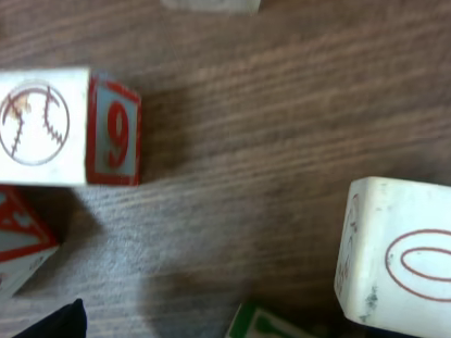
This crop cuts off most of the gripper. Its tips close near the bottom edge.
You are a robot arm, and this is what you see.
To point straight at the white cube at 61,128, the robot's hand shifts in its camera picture up.
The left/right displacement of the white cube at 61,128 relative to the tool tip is 0.04 m to the left.
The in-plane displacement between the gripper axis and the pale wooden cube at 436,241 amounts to 0.04 m to the right and 0.03 m up.
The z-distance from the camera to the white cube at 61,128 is 0.09 m.
